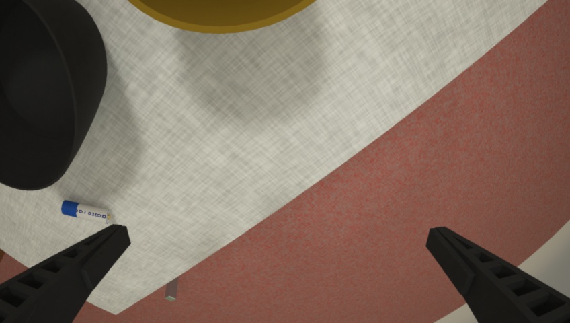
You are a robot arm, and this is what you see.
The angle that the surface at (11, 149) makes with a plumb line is 9 degrees.
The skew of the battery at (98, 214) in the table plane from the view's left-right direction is 17 degrees.
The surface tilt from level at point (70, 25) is 83 degrees.
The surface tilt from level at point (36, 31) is 0 degrees.
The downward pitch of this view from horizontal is 54 degrees.
